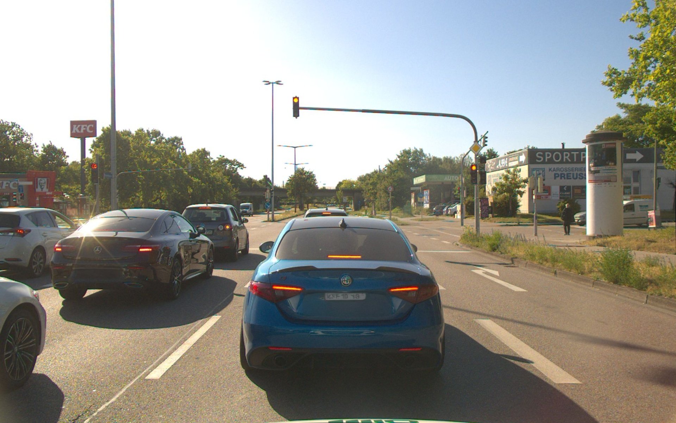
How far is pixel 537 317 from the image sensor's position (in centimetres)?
827

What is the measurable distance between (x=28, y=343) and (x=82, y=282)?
3.76 m

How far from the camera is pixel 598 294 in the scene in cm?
1068

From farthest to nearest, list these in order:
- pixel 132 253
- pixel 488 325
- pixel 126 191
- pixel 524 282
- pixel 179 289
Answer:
pixel 126 191
pixel 524 282
pixel 179 289
pixel 132 253
pixel 488 325

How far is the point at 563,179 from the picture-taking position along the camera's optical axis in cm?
5570

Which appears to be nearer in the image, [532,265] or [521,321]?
[521,321]

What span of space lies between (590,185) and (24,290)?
869 inches

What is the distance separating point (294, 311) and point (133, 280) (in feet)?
15.4

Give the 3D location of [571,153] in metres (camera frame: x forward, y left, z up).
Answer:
(55.71, -22.36, 5.08)

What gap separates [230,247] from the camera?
15.8m

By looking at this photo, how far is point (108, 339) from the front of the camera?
261 inches

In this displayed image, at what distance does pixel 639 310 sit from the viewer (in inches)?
354

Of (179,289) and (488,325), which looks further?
(179,289)

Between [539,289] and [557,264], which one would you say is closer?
[539,289]

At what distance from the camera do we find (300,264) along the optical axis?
4753 mm

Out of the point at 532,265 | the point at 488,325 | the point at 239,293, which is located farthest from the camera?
the point at 532,265

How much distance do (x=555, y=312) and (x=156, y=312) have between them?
19.7 ft

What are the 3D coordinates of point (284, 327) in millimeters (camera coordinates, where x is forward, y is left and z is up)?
(4412, 457, -880)

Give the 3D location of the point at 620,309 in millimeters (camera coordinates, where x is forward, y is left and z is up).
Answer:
(9136, -4454, -1554)

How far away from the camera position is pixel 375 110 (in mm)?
24783

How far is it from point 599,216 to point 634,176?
38.4 meters

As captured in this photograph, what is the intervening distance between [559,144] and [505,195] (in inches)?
288

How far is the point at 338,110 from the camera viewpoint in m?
24.7
